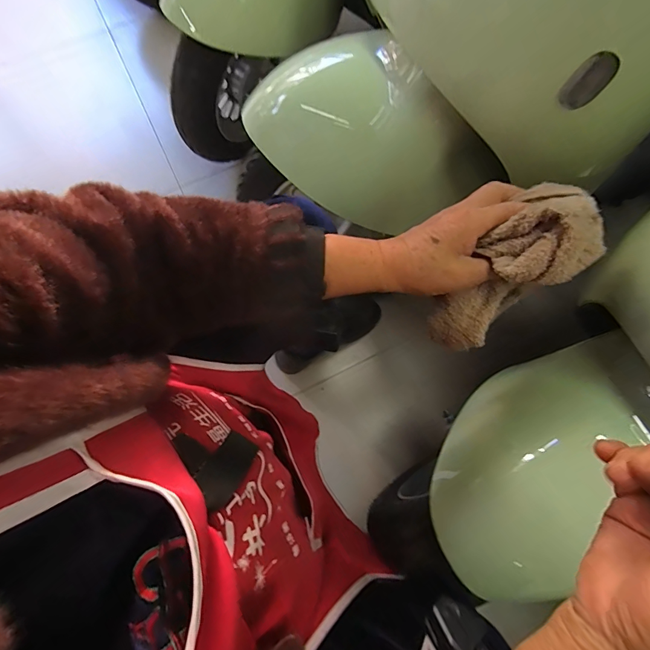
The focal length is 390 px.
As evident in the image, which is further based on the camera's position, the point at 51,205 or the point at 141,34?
the point at 141,34

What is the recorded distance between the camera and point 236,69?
0.774 m

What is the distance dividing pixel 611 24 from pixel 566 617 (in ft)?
1.681

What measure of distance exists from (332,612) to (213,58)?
2.628ft

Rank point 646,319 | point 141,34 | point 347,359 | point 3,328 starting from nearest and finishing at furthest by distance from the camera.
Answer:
point 3,328 → point 646,319 → point 347,359 → point 141,34

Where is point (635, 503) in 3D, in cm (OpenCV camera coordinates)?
(18.1, 10.4, 22.9)

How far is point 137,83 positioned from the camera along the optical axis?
1.144 metres

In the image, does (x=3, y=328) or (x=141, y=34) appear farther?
(x=141, y=34)

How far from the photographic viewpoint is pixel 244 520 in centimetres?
31.3

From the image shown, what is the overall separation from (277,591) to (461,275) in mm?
302

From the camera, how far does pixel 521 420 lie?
1.349ft

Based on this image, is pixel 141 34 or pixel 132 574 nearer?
pixel 132 574

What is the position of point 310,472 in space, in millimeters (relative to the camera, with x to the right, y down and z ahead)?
(-20, 209, 557)

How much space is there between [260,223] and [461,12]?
1.169 feet

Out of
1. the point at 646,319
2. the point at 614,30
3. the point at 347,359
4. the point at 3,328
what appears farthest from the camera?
the point at 347,359

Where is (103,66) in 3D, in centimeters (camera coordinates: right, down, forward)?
(-64.0, -74.8, 113.4)

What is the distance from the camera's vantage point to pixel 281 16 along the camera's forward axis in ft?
2.166

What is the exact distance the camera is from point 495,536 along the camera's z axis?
0.396m

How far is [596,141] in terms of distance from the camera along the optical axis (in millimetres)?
431

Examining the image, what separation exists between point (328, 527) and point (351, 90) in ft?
1.854

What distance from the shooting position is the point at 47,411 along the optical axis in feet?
0.522

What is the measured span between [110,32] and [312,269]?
1.256m

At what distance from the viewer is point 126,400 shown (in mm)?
212
